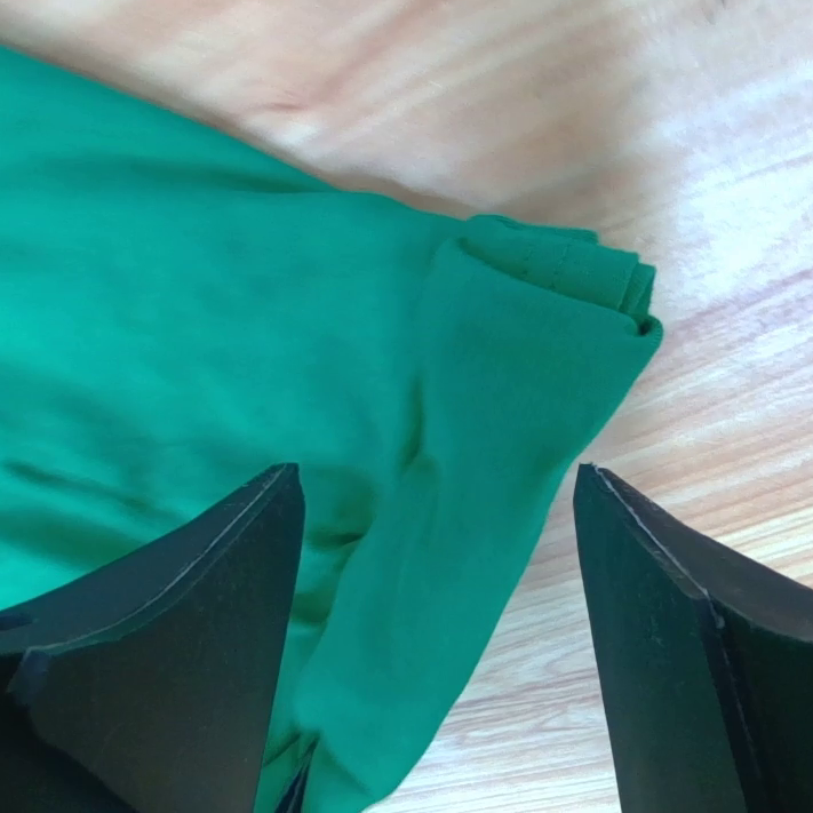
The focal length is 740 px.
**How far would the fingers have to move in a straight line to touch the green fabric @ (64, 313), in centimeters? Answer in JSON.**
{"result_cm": 12.5}

